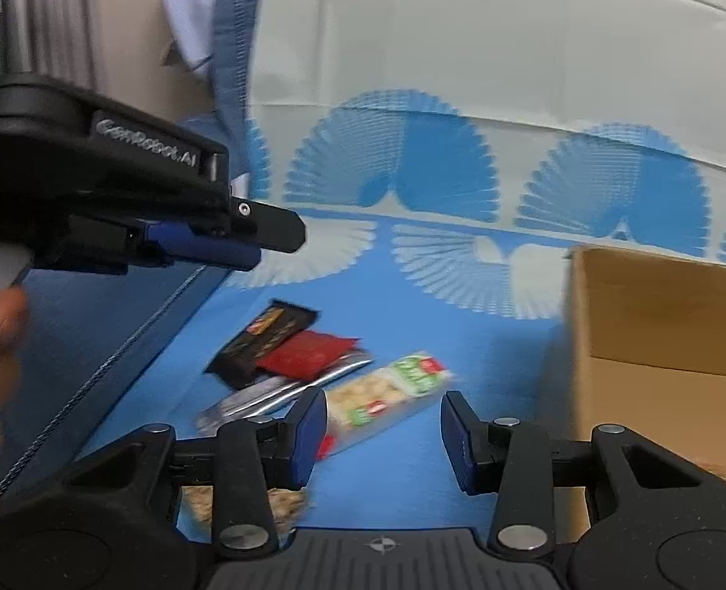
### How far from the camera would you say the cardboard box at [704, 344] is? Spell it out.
thirty-two centimetres

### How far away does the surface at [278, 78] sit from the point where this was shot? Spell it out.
fifty-seven centimetres

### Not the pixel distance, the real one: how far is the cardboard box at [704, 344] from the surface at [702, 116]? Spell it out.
thirty-four centimetres

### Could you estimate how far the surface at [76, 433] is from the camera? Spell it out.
thirty-three centimetres

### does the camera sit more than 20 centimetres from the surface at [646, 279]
yes

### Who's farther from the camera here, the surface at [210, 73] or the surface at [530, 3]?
the surface at [210, 73]

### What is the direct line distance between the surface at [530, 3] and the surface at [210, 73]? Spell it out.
forty-five centimetres

